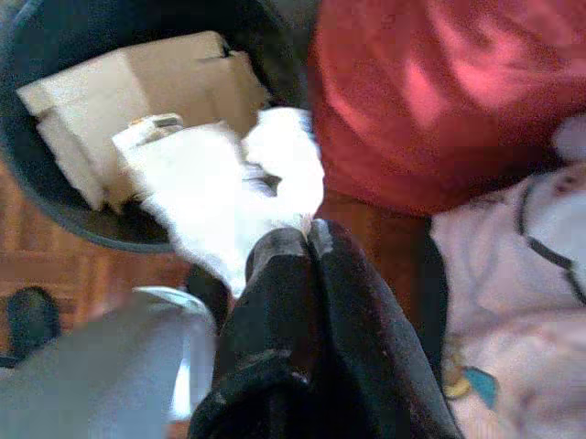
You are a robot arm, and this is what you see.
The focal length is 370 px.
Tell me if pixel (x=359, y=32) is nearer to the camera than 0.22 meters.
no
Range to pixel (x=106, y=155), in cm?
45.6 centimeters from the camera.
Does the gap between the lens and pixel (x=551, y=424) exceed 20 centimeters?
yes
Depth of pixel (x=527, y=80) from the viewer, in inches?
That's 10.7 inches.
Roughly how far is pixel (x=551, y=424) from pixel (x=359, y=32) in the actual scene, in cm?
Looks like 34.8 centimeters.
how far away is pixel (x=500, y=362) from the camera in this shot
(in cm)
Approximately 33.2 centimeters.
